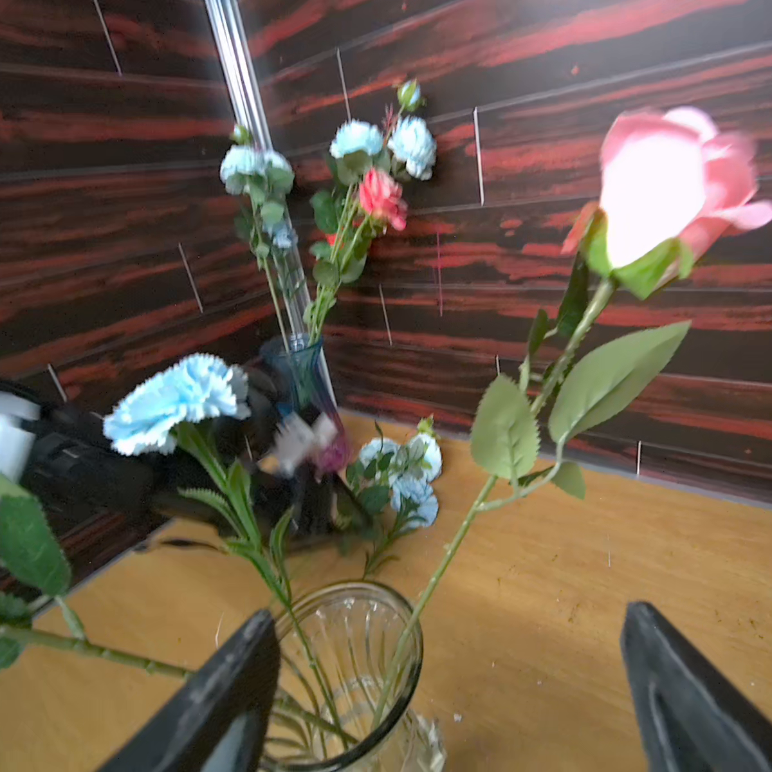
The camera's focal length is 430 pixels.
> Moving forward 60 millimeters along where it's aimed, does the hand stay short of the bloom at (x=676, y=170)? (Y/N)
Y
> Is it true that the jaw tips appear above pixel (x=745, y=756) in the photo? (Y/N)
Y
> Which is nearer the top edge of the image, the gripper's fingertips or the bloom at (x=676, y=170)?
the bloom at (x=676, y=170)
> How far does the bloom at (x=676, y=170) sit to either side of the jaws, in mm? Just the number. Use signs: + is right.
82
